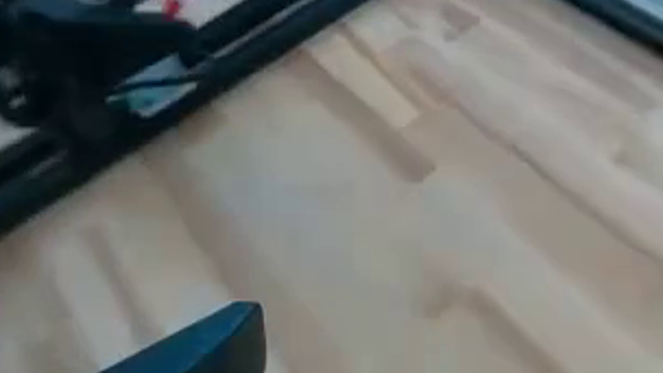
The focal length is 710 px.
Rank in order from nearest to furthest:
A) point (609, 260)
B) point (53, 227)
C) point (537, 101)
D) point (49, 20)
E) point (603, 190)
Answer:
point (49, 20) < point (609, 260) < point (603, 190) < point (537, 101) < point (53, 227)

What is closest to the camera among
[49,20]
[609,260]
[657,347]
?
[49,20]

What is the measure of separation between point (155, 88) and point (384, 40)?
0.672 ft

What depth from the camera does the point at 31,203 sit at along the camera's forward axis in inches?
24.94

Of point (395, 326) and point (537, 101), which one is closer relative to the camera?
point (395, 326)

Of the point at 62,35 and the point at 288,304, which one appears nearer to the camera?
the point at 62,35

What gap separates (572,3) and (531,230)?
242 mm

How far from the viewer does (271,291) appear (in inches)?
19.92

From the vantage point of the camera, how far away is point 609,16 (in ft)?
1.86

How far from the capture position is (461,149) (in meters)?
0.53

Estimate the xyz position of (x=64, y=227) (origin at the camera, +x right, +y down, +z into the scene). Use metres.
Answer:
(-0.212, 0.035, 0.614)

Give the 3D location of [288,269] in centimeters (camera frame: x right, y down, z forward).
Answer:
(-2.8, 5.9, 51.2)

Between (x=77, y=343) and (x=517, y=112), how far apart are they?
14.39 inches

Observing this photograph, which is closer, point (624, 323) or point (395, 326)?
point (624, 323)

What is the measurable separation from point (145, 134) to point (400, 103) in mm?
226

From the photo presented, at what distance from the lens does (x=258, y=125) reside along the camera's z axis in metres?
0.62

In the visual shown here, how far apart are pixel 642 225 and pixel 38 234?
0.47m

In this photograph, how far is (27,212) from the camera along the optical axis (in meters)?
0.63

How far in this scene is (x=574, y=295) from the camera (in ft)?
1.40

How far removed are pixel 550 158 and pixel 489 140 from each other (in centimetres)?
5.0

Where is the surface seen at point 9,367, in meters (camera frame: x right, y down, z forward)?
(-0.225, 0.130, 0.537)

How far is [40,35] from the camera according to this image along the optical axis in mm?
363

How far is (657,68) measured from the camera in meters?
0.52
